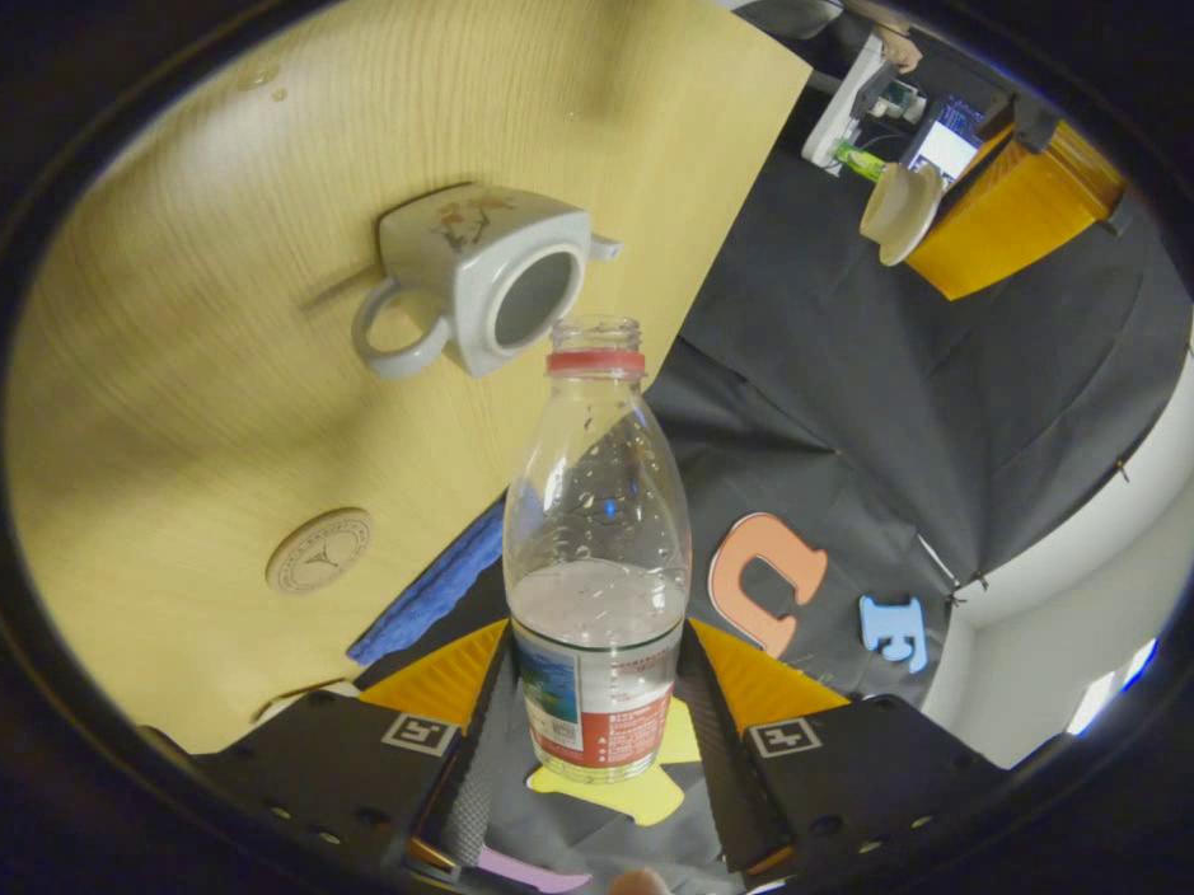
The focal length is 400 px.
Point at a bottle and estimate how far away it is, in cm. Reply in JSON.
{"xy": [595, 518], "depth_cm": 10.2}
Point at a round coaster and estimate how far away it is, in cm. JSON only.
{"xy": [318, 553], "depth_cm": 29.2}
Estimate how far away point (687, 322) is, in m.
0.964
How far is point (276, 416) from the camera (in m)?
0.174
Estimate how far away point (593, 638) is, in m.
0.098
